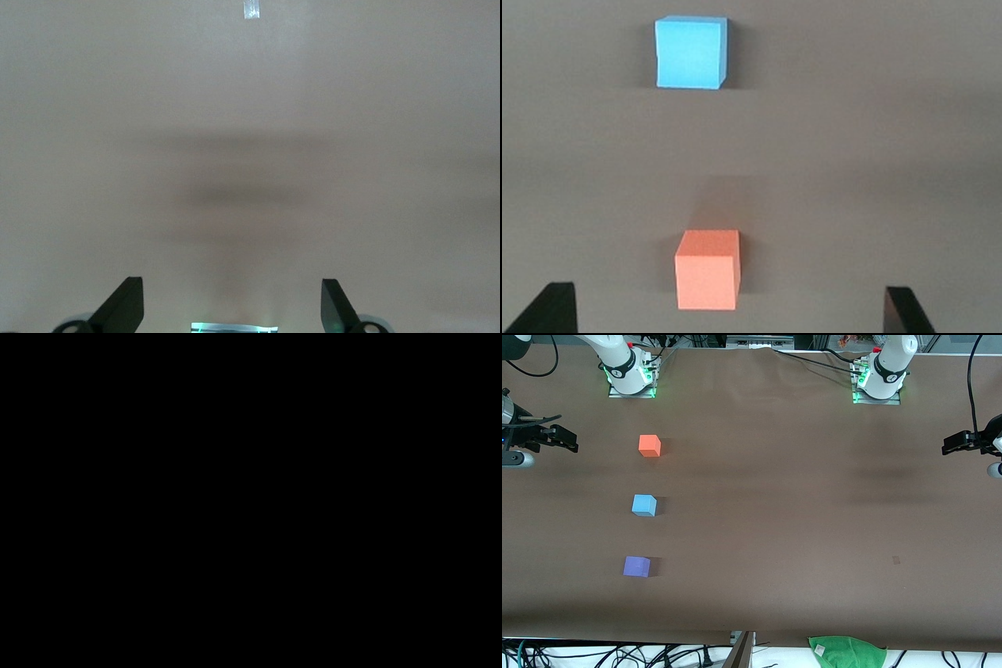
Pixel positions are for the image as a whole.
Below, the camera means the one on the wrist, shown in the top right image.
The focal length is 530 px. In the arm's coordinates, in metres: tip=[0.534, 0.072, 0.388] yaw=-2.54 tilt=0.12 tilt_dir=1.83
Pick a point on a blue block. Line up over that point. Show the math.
Blue block: at (692, 53)
Going straight down, the gripper lands at: (770, 81)
Error right in the image: about -0.067 m
Error up in the image: about 0.039 m
Image right, in the arm's axes = (cos(yaw), sin(yaw)) = (cos(-2.54), sin(-2.54)) = (-0.824, -0.566)
Image up, in the arm's axes = (-sin(yaw), cos(yaw)) = (0.566, -0.824)
Move = error right * image right + error up * image up = -0.067 * (-0.824, -0.566) + 0.039 * (0.566, -0.824) = (0.077, 0.006) m
Goal = tip + move = (0.534, 0.072) + (0.077, 0.006) = (0.611, 0.078) m
Distance to move = sqrt(0.077^2 + 0.006^2) = 0.077 m
Lined up already (within 0.02 m)? 0.077 >= 0.02, so no
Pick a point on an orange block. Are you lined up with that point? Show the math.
Orange block: at (706, 270)
Going straight down, the gripper lands at: (770, 81)
Error right in the image: about -0.066 m
Error up in the image: about -0.185 m
Image right, in the arm's axes = (cos(yaw), sin(yaw)) = (cos(-2.54), sin(-2.54)) = (-0.824, -0.566)
Image up, in the arm's axes = (-sin(yaw), cos(yaw)) = (0.566, -0.824)
Move = error right * image right + error up * image up = -0.066 * (-0.824, -0.566) + (-0.185) * (0.566, -0.824) = (-0.050, 0.190) m
Goal = tip + move = (0.534, 0.072) + (-0.050, 0.190) = (0.484, 0.262) m
Distance to move = sqrt((-0.050)^2 + 0.190^2) = 0.196 m
Lined up (within 0.02 m)? 0.196 >= 0.02, so no
